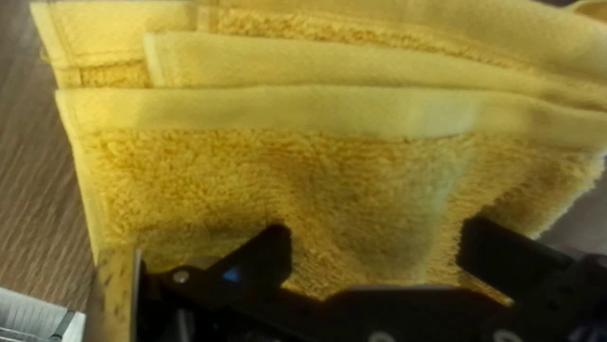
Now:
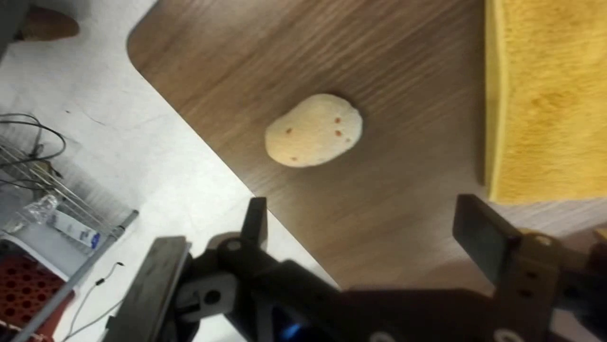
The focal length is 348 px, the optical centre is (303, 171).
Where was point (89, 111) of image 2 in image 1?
out of view
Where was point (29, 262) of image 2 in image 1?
out of view
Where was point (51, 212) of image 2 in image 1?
out of view
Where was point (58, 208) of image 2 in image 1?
out of view
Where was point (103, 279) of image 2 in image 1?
out of view
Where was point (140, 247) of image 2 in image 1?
out of view
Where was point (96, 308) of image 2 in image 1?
out of view
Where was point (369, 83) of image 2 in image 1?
out of view
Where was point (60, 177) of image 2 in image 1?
out of view
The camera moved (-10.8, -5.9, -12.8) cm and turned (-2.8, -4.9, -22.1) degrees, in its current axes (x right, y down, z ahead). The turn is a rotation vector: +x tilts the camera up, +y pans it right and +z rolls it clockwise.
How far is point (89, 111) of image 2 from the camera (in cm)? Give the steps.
Match in image 1: out of view, so can't triangulate
Depth ≈ 111.2 cm
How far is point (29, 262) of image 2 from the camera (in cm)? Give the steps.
Match in image 1: out of view, so can't triangulate
Depth ≈ 111.0 cm
